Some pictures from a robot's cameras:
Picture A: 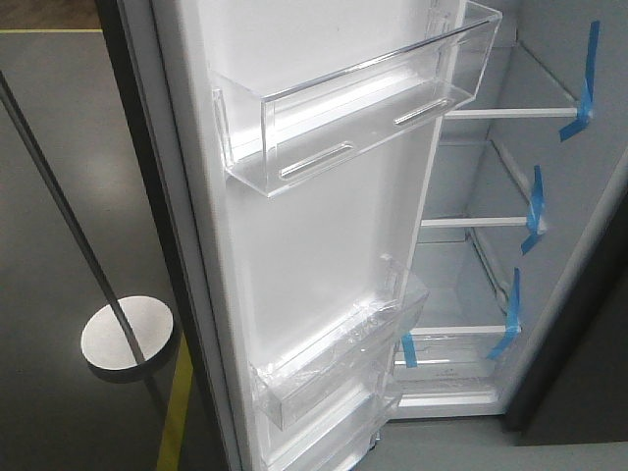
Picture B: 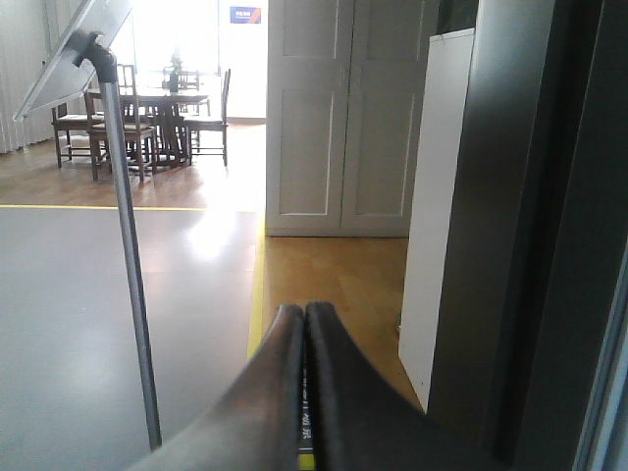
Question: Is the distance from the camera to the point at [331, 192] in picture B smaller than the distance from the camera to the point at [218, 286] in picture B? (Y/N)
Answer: N

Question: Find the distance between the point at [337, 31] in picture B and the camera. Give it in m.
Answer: Its depth is about 2.43 metres.

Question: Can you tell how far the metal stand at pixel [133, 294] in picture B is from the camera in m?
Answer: Its depth is about 0.85 metres.

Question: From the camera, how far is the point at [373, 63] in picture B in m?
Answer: Somewhere near 2.49 metres.

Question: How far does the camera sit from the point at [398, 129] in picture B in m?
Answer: The camera is 2.61 metres from the point at [398, 129] in picture B.

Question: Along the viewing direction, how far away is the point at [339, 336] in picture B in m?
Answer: About 0.09 metres.

